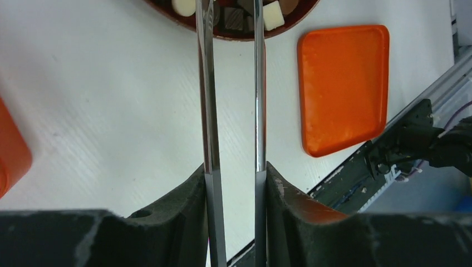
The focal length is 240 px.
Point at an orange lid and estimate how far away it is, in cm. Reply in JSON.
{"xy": [343, 53], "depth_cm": 36.4}
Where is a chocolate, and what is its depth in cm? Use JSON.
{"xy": [233, 14], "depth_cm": 26.2}
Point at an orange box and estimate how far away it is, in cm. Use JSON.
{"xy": [15, 153], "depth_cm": 19.6}
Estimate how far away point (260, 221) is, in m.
0.110
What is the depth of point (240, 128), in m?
0.316
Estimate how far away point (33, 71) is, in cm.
21.1
